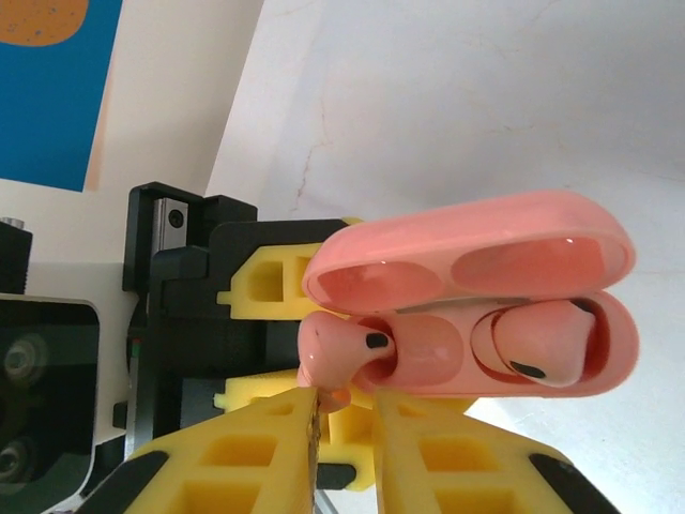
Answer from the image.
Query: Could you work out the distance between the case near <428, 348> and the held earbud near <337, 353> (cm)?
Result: 2.2 cm.
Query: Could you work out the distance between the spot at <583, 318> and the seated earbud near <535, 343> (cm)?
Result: 1.0 cm.
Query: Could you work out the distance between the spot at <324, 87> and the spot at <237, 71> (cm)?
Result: 24.5 cm.
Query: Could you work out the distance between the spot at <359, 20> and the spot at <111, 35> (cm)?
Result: 30.9 cm.
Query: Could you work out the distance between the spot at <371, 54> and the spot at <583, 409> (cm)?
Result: 29.5 cm.
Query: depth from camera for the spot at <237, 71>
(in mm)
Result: 573 mm.
